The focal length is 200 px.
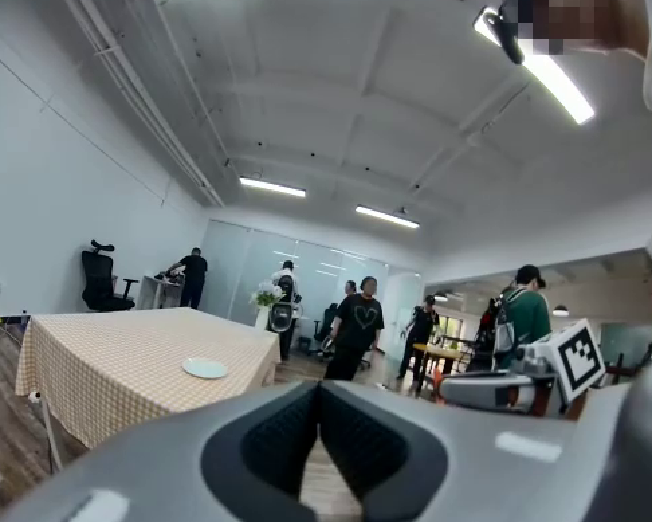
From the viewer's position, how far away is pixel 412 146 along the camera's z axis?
3016mm

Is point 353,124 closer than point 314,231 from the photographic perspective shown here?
Yes

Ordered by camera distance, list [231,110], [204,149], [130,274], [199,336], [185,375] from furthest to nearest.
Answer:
1. [204,149]
2. [231,110]
3. [130,274]
4. [199,336]
5. [185,375]

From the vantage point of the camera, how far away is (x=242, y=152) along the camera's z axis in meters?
3.561

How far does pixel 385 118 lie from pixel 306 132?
132.3 cm

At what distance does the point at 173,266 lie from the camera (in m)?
3.139

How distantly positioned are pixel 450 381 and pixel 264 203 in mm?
4889

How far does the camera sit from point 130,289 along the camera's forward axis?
2396 mm

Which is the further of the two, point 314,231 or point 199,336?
point 314,231

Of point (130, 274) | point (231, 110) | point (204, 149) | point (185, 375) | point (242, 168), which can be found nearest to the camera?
point (185, 375)

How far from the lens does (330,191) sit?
14.811ft

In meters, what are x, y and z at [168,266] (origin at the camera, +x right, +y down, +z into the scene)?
(-3.074, 0.053, 3.314)

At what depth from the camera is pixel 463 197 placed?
374.6 cm

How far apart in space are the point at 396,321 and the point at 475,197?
322.8 centimetres

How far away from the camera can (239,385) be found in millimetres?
521

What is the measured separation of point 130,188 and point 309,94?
283.0 cm

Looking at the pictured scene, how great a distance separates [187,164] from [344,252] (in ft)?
11.573

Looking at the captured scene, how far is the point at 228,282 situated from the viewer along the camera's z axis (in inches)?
159.10

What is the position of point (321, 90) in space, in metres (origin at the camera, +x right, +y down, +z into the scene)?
(-0.030, -2.312, 2.330)

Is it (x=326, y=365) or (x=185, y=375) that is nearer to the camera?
(x=185, y=375)

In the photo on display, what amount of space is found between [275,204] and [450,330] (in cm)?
494.6

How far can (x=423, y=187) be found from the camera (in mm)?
3587

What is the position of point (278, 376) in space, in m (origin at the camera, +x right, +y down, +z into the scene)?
(-0.587, 1.446, 2.248)
